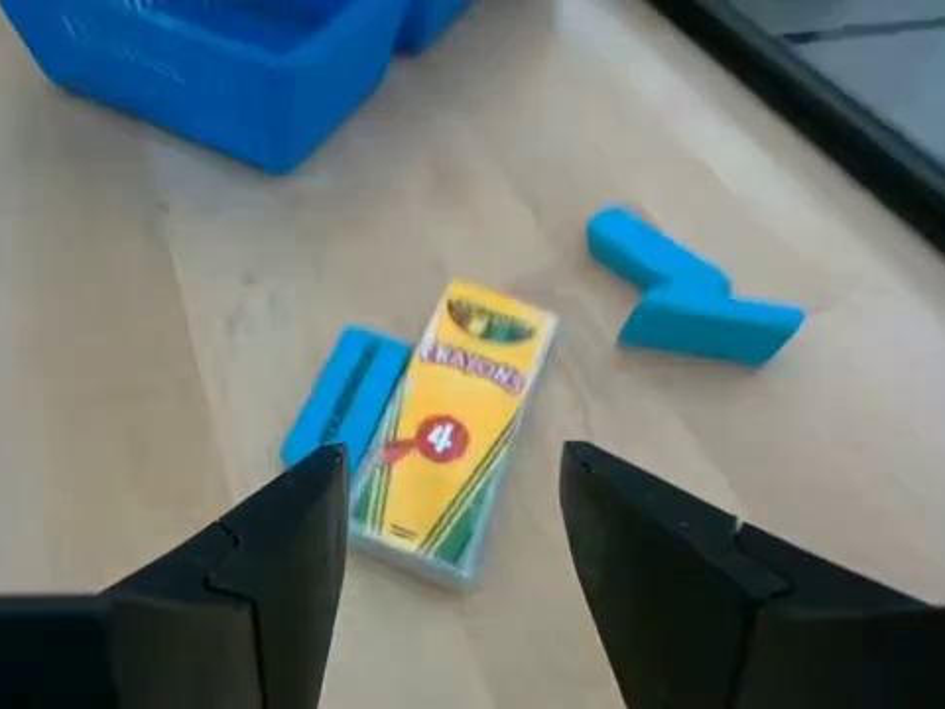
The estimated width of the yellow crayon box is 4 cm.
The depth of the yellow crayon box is 17 cm.
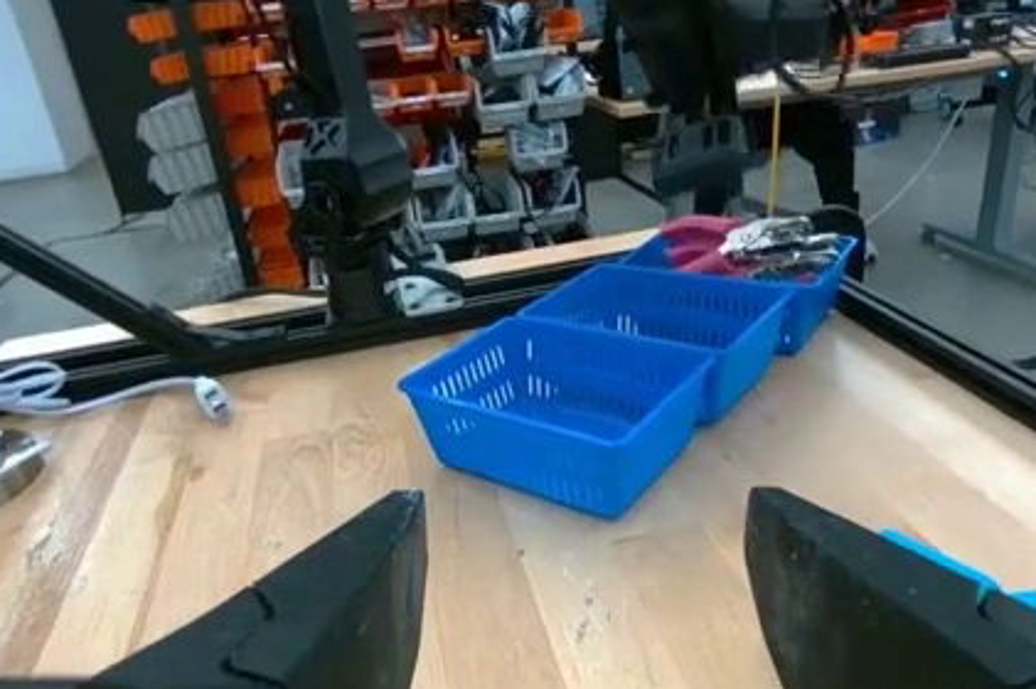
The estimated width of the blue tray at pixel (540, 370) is 16 cm.
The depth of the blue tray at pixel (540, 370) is 53 cm.
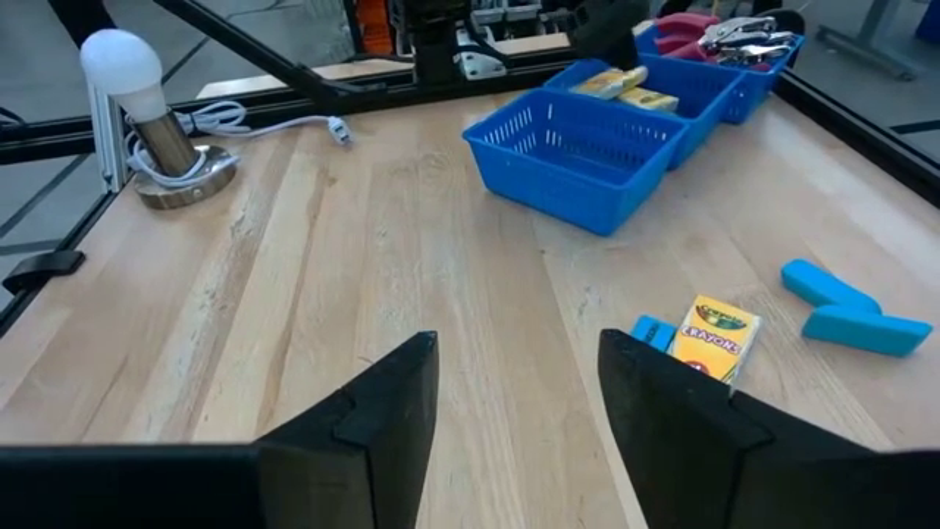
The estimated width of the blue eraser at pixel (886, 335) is 2 cm.
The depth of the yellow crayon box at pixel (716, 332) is 28 cm.
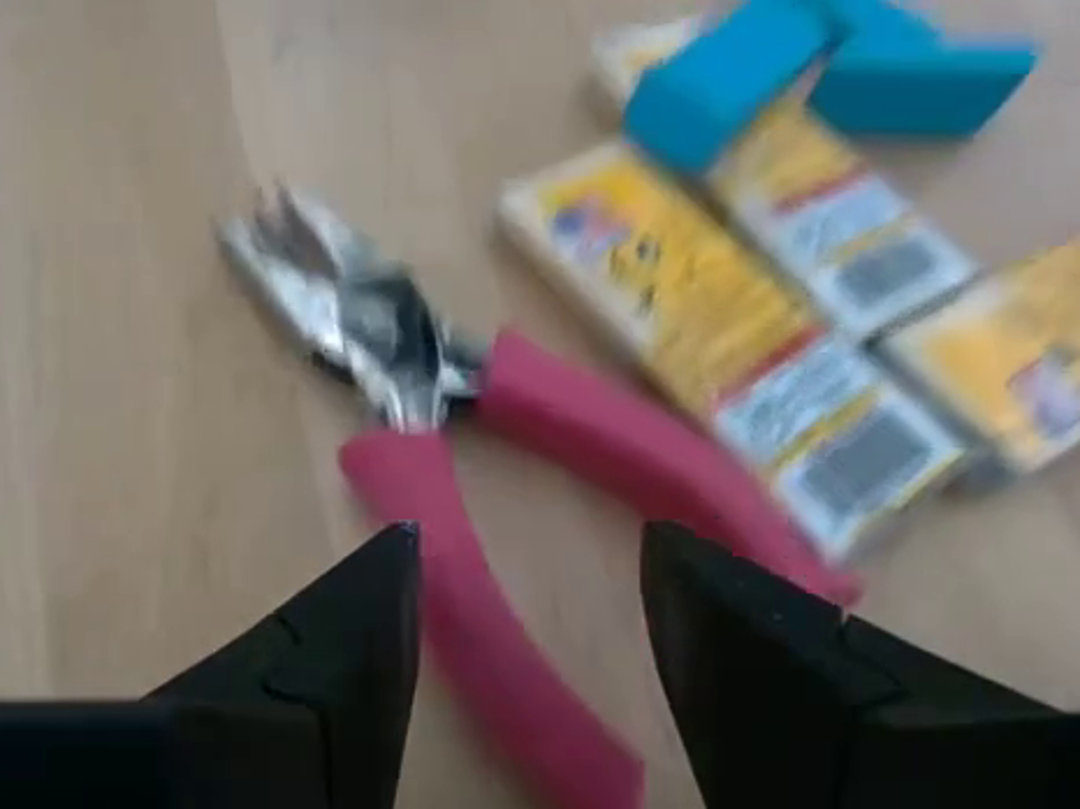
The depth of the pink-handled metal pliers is 15 cm.
